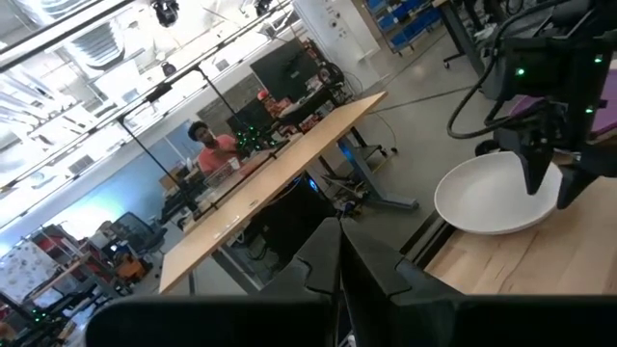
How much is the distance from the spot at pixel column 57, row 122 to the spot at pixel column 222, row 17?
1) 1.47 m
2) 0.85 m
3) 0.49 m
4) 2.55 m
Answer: 4
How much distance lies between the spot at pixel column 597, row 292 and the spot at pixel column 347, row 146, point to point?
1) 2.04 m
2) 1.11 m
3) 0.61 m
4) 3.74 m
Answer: 1
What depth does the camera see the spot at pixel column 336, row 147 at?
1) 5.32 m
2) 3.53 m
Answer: 2
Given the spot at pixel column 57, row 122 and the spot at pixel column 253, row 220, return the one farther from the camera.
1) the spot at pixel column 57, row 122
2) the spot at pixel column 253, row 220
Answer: 1
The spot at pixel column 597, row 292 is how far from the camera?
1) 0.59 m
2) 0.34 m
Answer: 2
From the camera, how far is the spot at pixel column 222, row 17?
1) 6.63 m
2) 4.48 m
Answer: 2
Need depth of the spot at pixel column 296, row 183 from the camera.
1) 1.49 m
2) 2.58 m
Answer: 2
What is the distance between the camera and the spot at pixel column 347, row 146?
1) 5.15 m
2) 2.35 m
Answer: 2
